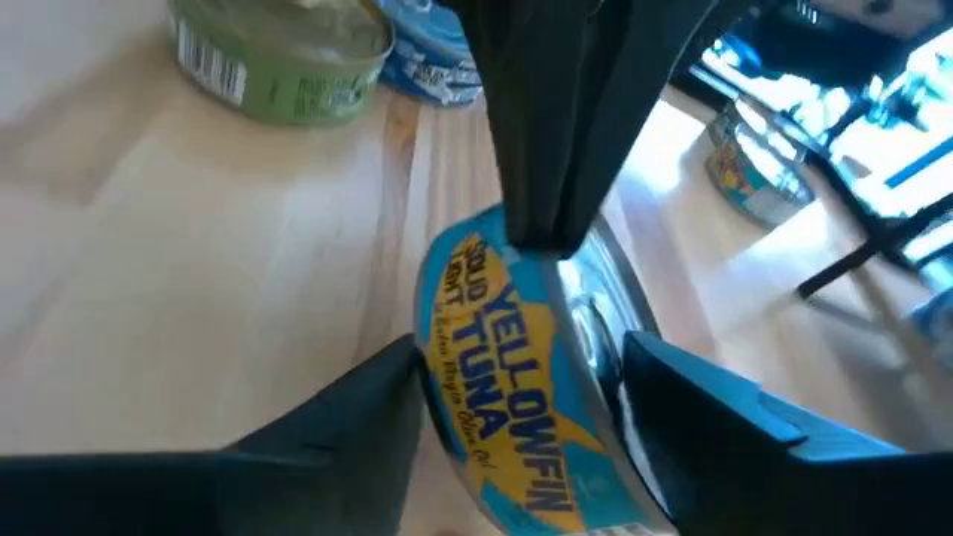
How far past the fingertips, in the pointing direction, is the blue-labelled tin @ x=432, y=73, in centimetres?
16.3 cm
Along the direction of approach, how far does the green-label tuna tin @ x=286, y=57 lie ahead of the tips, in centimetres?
9.2 cm
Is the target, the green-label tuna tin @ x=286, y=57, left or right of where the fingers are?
left
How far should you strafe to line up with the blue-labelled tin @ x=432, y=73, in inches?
left: 1.5 in
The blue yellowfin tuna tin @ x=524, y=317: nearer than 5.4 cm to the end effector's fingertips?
yep
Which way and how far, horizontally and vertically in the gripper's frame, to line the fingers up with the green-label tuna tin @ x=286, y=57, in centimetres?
left: 8.2 cm, then up: 6.6 cm
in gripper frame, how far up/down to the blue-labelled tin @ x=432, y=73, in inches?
up: 2.5 in
